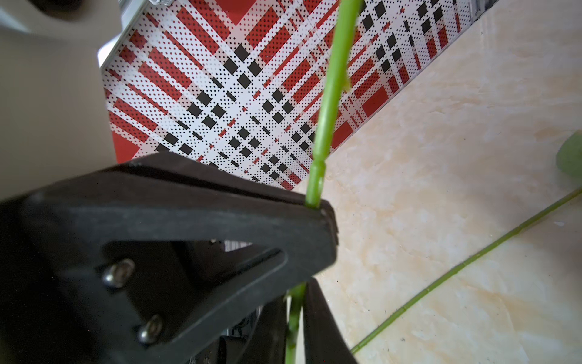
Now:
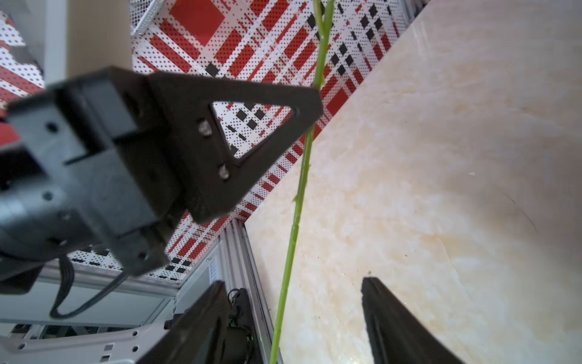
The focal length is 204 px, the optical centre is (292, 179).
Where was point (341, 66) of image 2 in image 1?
[386, 61]
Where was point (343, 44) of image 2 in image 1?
[392, 35]
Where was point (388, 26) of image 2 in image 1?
[449, 17]
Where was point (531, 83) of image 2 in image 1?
out of view
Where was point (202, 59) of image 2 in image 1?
[231, 40]
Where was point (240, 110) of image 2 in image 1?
[267, 101]
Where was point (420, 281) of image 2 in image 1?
[469, 349]
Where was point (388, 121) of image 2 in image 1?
[440, 135]
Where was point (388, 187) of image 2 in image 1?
[434, 216]
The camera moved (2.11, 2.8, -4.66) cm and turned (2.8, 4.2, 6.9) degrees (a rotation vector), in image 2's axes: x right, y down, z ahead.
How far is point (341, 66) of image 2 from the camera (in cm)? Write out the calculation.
Same point in image 1: (386, 61)
Lens distortion: small, but non-square pixels can throw off triangulation
Depth by eye: about 54.8 cm
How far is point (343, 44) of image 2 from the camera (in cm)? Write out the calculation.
Same point in image 1: (392, 35)
Lens distortion: small, but non-square pixels can throw off triangulation
Depth by eye: about 52.1 cm
